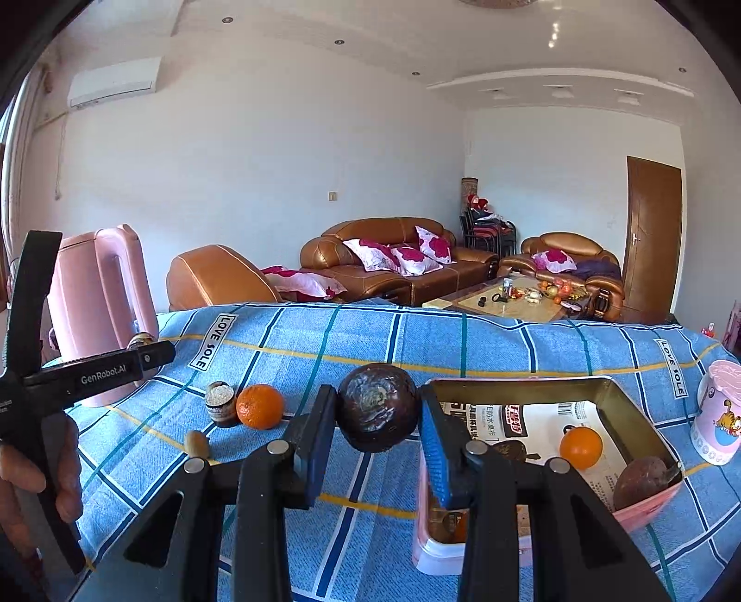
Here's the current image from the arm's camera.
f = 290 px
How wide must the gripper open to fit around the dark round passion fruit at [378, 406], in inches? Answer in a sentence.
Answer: The dark round passion fruit at [378, 406] has a width of 1.4 inches.
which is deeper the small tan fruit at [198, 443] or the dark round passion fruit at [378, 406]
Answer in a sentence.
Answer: Of the small tan fruit at [198, 443] and the dark round passion fruit at [378, 406], the more distant from the viewpoint is the small tan fruit.
